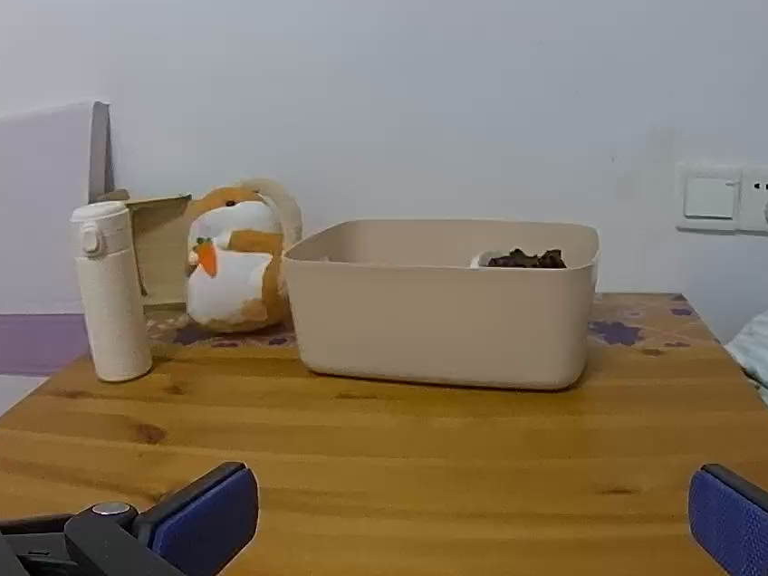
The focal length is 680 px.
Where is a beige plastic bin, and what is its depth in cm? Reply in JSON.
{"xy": [446, 303], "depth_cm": 58.8}
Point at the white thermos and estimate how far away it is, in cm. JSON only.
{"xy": [111, 294], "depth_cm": 61.3}
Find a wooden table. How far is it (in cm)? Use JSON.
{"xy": [397, 457], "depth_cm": 51.5}
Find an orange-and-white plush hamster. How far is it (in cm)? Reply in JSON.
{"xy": [238, 263], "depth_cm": 72.4}
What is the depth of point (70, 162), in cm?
81.4
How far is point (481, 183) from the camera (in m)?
0.87
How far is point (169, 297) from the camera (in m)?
0.90
